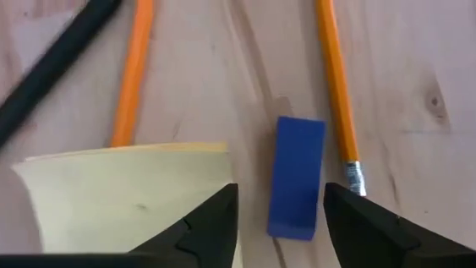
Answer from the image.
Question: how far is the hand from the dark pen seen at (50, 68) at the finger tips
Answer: About 114 millimetres.

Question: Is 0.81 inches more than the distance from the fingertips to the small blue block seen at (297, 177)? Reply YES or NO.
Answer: YES.

